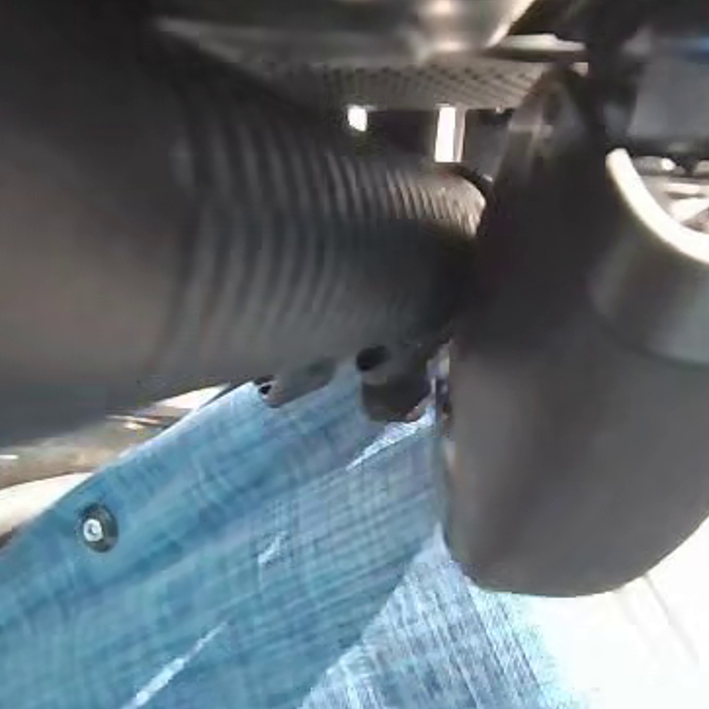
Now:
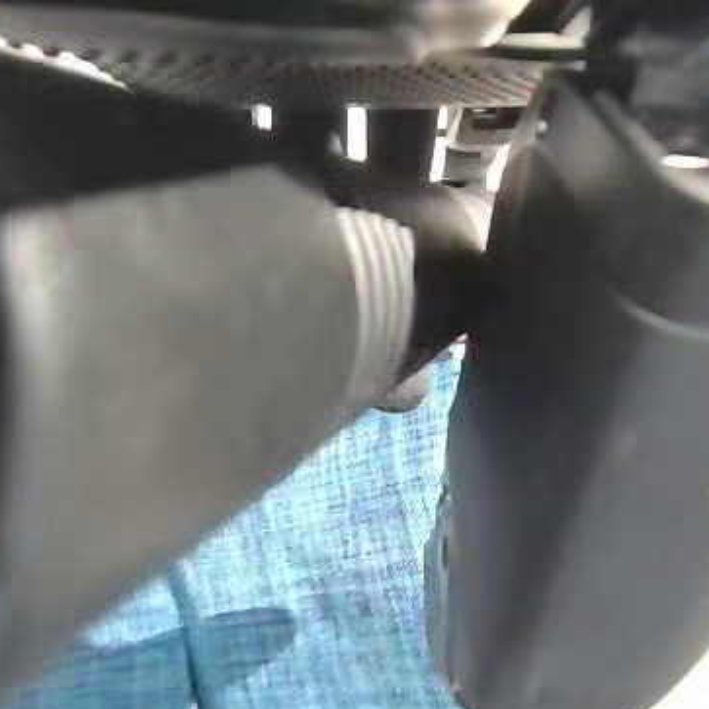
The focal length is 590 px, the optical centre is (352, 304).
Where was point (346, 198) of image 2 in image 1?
on the gripper
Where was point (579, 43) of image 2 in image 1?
on the gripper
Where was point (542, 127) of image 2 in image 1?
on the gripper
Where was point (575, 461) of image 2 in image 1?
on the gripper
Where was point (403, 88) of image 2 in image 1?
on the gripper
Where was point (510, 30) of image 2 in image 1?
on the gripper
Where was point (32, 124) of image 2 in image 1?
on the gripper
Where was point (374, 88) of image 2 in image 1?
on the gripper
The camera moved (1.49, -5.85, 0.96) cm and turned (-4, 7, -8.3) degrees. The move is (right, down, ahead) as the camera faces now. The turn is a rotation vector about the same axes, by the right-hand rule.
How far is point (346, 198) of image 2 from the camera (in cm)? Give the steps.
Match in image 1: it moves with the camera, so can't triangulate
Depth: about 6.4 cm
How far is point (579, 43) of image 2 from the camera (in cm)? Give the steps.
Match in image 1: it moves with the camera, so can't triangulate
Depth: about 6.0 cm
